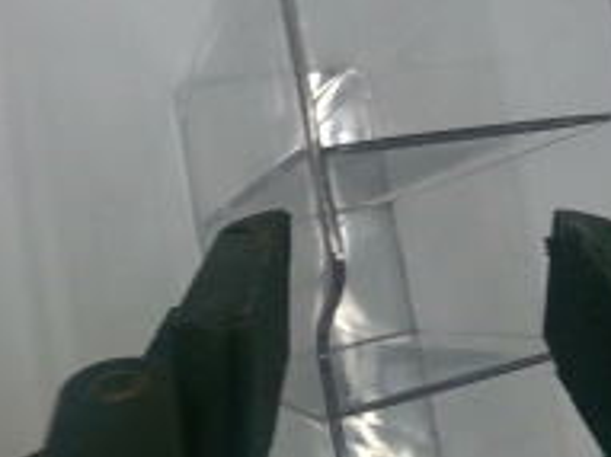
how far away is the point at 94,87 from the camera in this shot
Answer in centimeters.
18.7 centimeters

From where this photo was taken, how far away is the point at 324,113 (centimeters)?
20.6 centimeters

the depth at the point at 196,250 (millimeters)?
191 millimeters

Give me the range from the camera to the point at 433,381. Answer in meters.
0.120 meters

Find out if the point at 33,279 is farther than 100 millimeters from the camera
yes

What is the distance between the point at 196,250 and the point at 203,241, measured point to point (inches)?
0.2 inches

